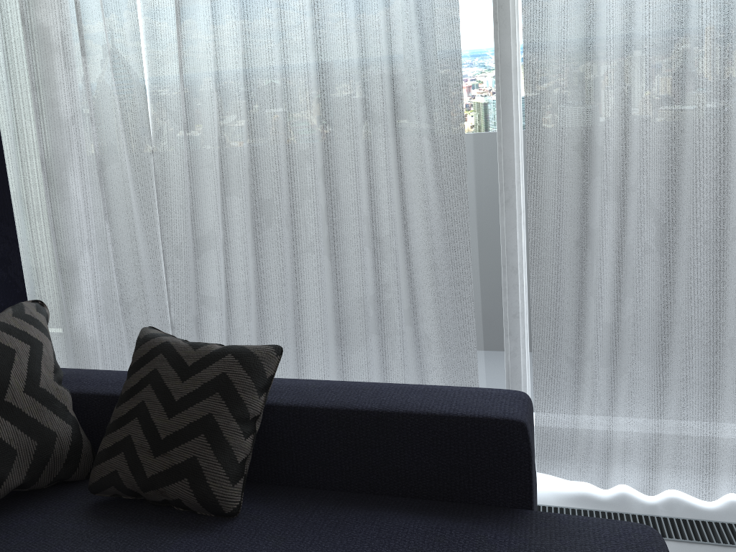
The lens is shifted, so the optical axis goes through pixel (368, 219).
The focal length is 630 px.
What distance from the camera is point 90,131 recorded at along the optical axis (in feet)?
7.70

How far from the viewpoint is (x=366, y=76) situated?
2011 millimetres

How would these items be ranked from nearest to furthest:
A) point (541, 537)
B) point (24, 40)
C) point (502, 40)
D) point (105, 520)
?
point (541, 537) → point (105, 520) → point (502, 40) → point (24, 40)

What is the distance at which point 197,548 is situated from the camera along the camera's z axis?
4.17 ft

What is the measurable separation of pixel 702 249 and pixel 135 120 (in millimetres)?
1893

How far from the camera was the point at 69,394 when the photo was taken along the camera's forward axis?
1627 mm

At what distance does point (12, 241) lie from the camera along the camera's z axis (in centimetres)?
242

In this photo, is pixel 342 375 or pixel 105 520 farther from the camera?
pixel 342 375

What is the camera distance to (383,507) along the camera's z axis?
141 centimetres

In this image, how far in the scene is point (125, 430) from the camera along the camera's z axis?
1.47m

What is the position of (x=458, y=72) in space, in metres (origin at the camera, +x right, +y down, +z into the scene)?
(0.28, -0.45, 1.94)

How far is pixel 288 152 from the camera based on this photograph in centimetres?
211

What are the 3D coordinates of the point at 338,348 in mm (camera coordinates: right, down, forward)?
(-101, 435, 2145)

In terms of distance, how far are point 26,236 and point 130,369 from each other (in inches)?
46.8

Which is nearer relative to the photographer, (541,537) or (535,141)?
(541,537)

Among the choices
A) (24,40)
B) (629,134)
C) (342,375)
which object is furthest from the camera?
(24,40)

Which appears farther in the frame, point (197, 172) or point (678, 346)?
point (197, 172)

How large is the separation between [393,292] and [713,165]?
1.02 meters

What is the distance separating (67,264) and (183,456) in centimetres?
130

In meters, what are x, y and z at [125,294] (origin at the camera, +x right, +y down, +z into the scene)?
(-0.90, 0.28, 2.35)

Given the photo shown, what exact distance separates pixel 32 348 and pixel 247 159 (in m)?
0.88

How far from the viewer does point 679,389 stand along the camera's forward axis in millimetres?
1871

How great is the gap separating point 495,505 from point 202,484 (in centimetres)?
65
